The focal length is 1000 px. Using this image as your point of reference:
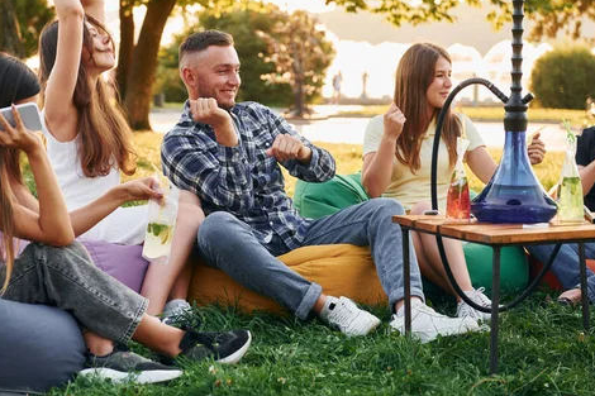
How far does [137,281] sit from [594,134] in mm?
2392

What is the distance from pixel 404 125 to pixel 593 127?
3.35 ft

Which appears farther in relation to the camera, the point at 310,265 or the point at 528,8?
the point at 528,8

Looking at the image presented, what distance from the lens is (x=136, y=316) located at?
3.25 meters

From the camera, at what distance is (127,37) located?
677 inches

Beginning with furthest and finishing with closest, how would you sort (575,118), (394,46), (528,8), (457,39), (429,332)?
(457,39) → (394,46) → (575,118) → (528,8) → (429,332)

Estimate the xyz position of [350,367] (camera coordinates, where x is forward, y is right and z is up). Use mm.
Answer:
(3364, 175, -567)

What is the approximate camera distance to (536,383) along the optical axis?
3152 mm

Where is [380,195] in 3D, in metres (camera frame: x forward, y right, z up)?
(4.69, 0.39, 0.01)

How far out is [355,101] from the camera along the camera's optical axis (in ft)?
133

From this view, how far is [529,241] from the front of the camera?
10.2ft

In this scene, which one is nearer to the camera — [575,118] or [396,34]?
[575,118]

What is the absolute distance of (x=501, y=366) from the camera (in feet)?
11.2

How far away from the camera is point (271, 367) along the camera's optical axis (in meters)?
3.30

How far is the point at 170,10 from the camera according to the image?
1660 cm

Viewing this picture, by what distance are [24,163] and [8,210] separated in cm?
828

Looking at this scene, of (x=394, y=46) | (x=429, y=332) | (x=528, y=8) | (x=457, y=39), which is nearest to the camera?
(x=429, y=332)

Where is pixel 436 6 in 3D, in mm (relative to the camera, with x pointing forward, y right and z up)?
(16092, 2213, 3053)

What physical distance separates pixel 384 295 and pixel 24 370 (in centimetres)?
180

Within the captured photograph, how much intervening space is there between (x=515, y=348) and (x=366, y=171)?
4.19 feet

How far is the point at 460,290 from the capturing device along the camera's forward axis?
3.76 m

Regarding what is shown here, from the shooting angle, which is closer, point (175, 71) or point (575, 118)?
point (575, 118)

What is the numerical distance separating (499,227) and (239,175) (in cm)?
142
